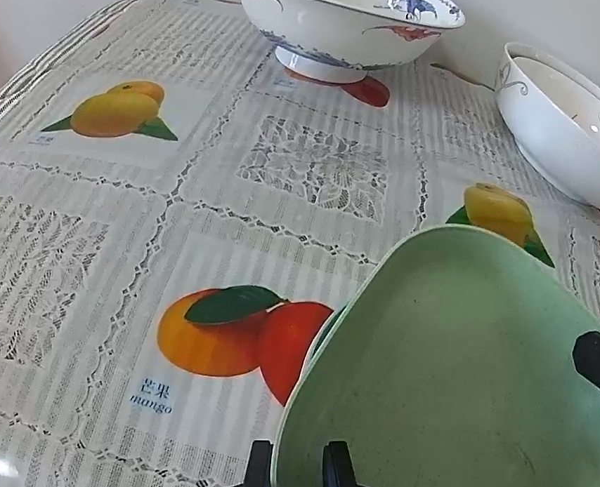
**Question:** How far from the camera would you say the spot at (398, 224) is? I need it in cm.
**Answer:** 23.2

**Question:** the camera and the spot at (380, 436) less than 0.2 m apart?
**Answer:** yes

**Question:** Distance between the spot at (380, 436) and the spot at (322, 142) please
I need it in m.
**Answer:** 0.183

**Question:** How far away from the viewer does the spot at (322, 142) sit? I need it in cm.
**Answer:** 26.5

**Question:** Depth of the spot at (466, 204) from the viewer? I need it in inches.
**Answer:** 9.9

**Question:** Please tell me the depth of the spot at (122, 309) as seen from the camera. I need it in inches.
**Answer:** 6.6

